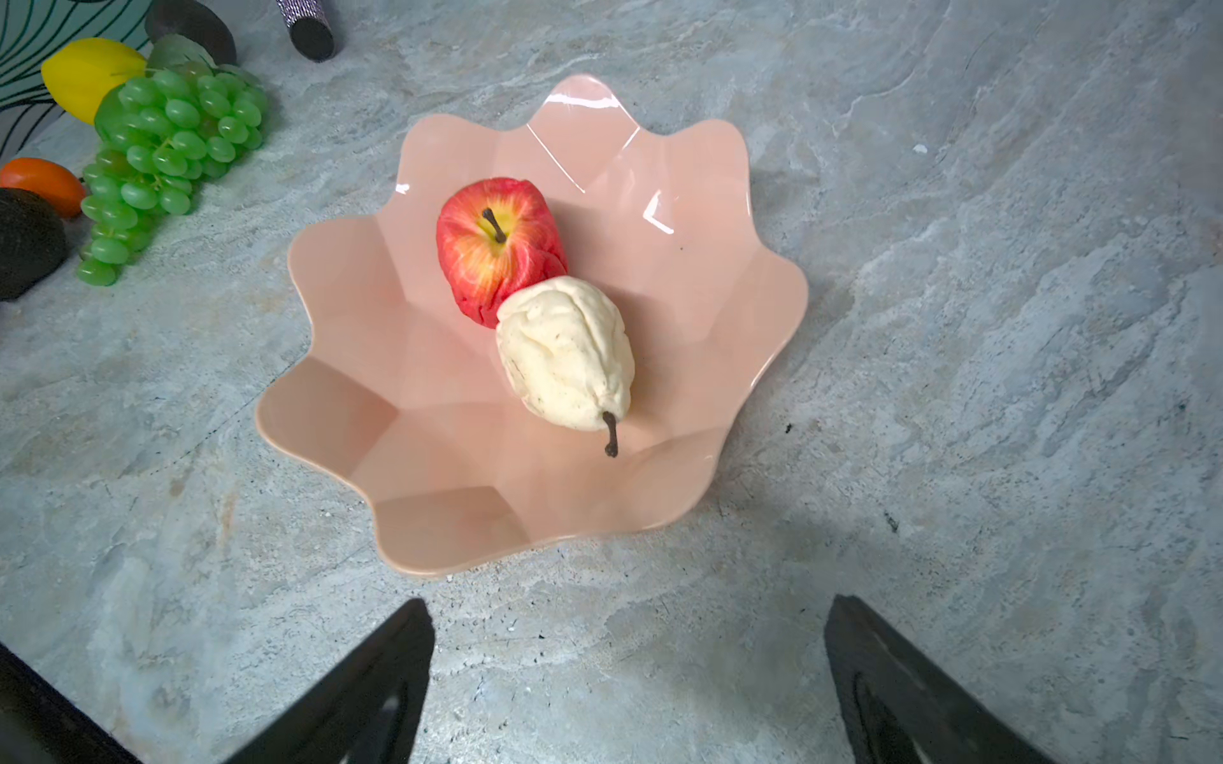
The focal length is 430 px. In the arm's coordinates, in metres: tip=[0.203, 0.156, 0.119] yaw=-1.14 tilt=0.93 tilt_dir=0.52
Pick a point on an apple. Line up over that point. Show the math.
Apple: at (499, 237)
Where the gripper would land: (653, 612)
Gap right in the picture ≈ -0.066 m
Gap up in the picture ≈ 0.151 m
Picture right, in the arm's axes = (cos(yaw), sin(yaw)) = (cos(-1.14), sin(-1.14)) = (0.418, -0.909)
Picture up, in the arm's axes = (-sin(yaw), cos(yaw)) = (0.909, 0.418)
Move = gap right · picture right + gap up · picture up = -0.066 · (0.418, -0.909) + 0.151 · (0.909, 0.418) = (0.110, 0.123) m
Target = tip + move = (0.203, 0.156) + (0.110, 0.123) = (0.313, 0.279) m
Length of the move = √(0.110² + 0.123²) = 0.165 m
Lined up before moving (within 0.02 m)? 0.165 ≥ 0.02, so no
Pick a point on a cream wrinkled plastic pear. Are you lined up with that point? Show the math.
Cream wrinkled plastic pear: at (562, 340)
Where the gripper would land: (653, 612)
Gap right in the picture ≈ -0.030 m
Gap up in the picture ≈ 0.095 m
Picture right, in the arm's axes = (cos(yaw), sin(yaw)) = (cos(-1.14), sin(-1.14)) = (0.418, -0.909)
Picture up, in the arm's axes = (-sin(yaw), cos(yaw)) = (0.909, 0.418)
Move = gap right · picture right + gap up · picture up = -0.030 · (0.418, -0.909) + 0.095 · (0.909, 0.418) = (0.074, 0.067) m
Target = tip + move = (0.203, 0.156) + (0.074, 0.067) = (0.277, 0.223) m
Length of the move = √(0.074² + 0.067²) = 0.100 m
Lined up (within 0.02 m)? 0.100 ≥ 0.02, so no
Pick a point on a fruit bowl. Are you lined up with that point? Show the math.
Fruit bowl: at (397, 407)
Where the gripper would land: (653, 612)
Gap right in the picture ≈ -0.129 m
Gap up in the picture ≈ 0.089 m
Picture right, in the arm's axes = (cos(yaw), sin(yaw)) = (cos(-1.14), sin(-1.14)) = (0.418, -0.909)
Picture up, in the arm's axes = (-sin(yaw), cos(yaw)) = (0.909, 0.418)
Move = gap right · picture right + gap up · picture up = -0.129 · (0.418, -0.909) + 0.089 · (0.909, 0.418) = (0.027, 0.154) m
Target = tip + move = (0.203, 0.156) + (0.027, 0.154) = (0.230, 0.310) m
Length of the move = √(0.027² + 0.154²) = 0.156 m
Lined up (within 0.02 m)? 0.156 ≥ 0.02, so no
